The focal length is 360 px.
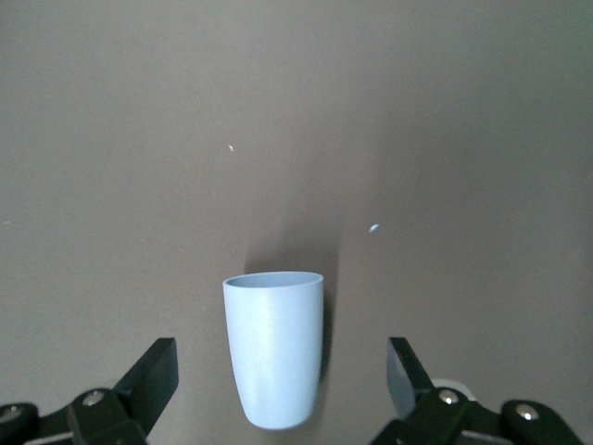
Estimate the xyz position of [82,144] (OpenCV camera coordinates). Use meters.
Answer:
(-0.196, -0.072, 0.320)

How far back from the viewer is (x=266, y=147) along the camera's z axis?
0.330m

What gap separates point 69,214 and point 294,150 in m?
0.207

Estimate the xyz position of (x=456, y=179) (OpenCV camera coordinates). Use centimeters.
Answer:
(14.8, -4.2, 33.7)

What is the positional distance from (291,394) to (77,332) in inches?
7.48

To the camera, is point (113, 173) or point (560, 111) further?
point (560, 111)

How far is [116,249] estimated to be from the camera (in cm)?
31.2

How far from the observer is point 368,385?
1.020 feet

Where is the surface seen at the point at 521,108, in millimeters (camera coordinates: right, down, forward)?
(218, -114, 349)

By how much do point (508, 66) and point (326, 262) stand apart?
267 millimetres

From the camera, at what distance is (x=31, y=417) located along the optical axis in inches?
3.81

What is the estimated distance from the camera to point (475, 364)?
12.53 inches

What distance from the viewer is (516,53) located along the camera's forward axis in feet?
1.165

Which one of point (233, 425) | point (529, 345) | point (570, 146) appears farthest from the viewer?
point (570, 146)

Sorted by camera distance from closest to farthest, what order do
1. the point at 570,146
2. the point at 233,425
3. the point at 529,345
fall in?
1. the point at 233,425
2. the point at 529,345
3. the point at 570,146

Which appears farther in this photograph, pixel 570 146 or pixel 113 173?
pixel 570 146

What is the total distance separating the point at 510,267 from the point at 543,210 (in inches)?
2.55

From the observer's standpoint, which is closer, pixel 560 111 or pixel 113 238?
pixel 113 238

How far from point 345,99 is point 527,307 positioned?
0.257 metres

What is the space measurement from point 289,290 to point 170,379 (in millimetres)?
116

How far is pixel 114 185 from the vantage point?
31.8 cm

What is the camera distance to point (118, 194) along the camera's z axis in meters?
0.317

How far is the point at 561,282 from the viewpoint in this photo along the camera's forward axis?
331mm
